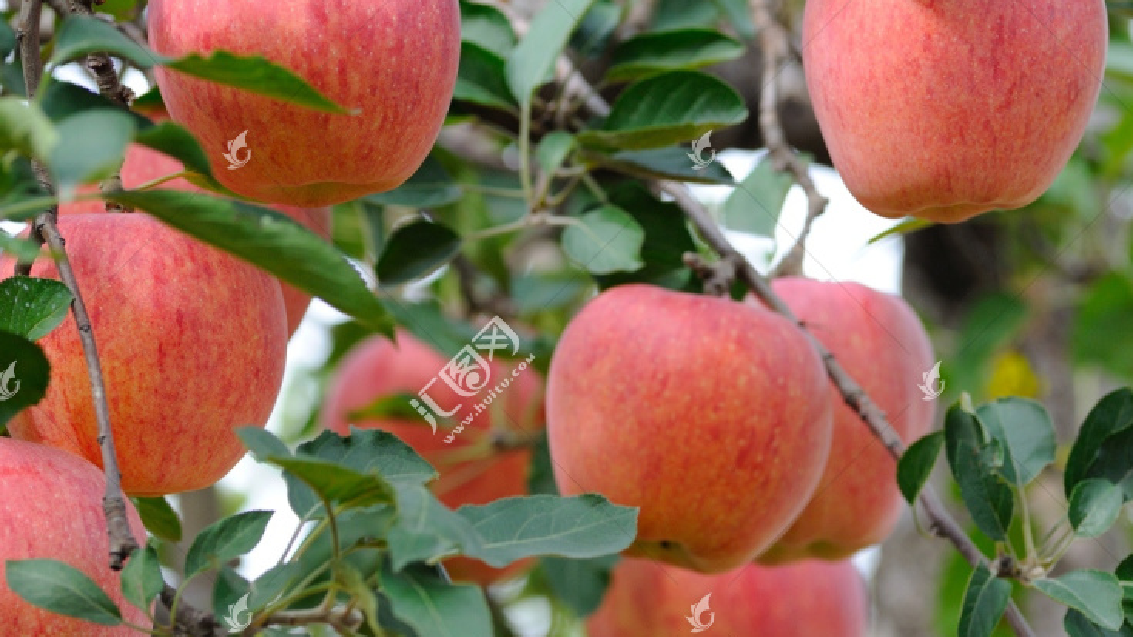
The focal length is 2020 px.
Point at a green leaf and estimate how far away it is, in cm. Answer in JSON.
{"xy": [267, 246], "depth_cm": 48.9}
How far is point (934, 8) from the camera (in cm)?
60.2
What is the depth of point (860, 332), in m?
0.761
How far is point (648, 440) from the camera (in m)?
0.666
